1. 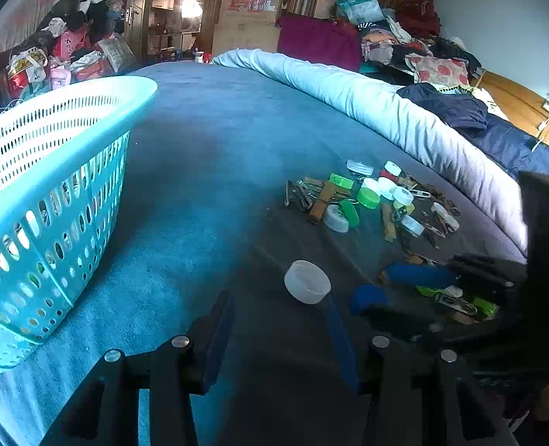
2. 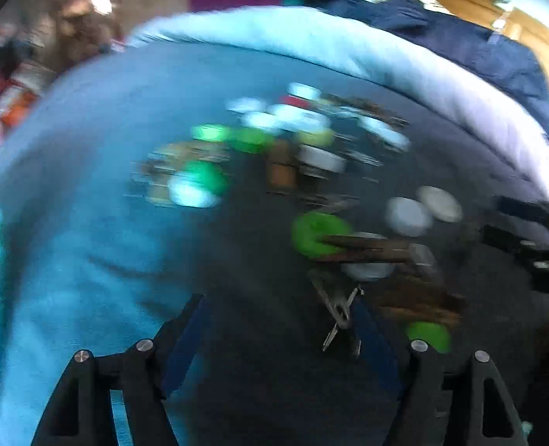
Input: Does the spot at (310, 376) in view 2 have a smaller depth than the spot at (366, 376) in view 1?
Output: no
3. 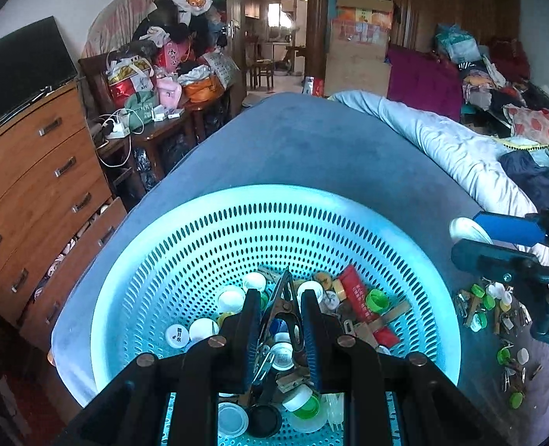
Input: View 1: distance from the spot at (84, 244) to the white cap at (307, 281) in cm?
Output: 14.3 cm
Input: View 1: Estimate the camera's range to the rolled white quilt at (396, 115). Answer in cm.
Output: 47.7 cm
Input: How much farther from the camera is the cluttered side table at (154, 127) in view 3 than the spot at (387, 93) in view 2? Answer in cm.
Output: 74.8 cm
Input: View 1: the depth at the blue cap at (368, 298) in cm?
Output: 15.9 cm
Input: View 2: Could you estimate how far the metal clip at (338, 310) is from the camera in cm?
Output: 12.8 cm
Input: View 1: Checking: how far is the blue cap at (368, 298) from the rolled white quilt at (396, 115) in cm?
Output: 50.1 cm
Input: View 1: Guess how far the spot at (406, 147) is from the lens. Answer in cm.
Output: 48.2 cm
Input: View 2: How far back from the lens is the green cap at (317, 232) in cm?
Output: 15.2 cm
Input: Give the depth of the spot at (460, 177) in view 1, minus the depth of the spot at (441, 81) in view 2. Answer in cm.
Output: 11.9 cm
